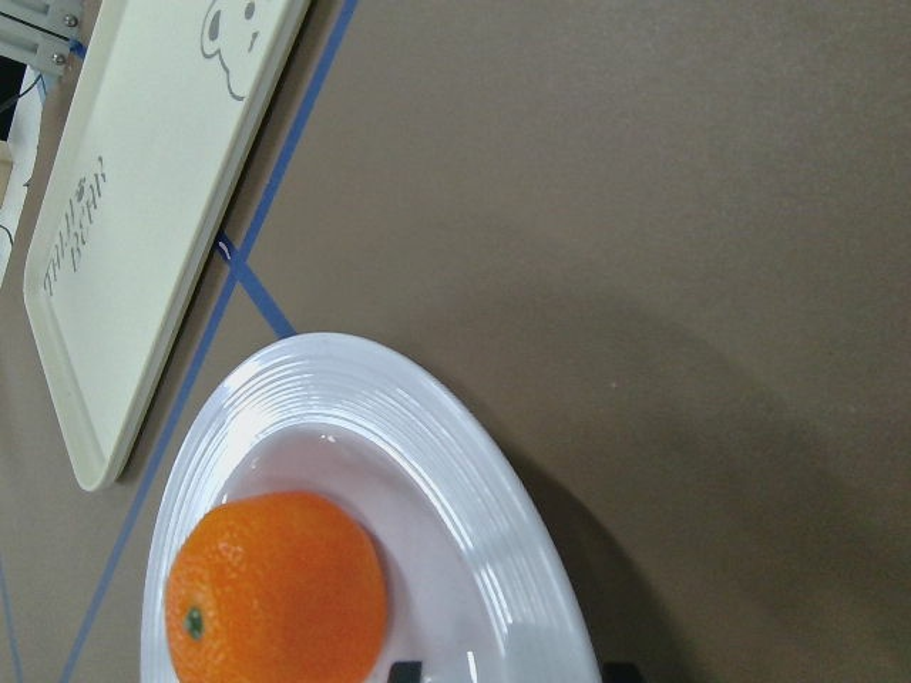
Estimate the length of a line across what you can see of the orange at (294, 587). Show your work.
Actual size ~ 6.1 cm
Edges: (167, 587), (385, 587)
Size in pixels = 385 - 167 = 218 px
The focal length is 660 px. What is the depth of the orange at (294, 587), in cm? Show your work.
Distance from the camera = focal length * actual size / size in pixels = 660 * 6.1 / 218 = 18.5 cm
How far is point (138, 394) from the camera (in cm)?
35.9
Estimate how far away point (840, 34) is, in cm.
14.4
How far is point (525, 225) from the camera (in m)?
0.200
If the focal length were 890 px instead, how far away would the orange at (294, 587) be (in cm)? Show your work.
Distance from the camera = focal length * actual size / size in pixels = 890 * 6.1 / 218 = 24.9 cm
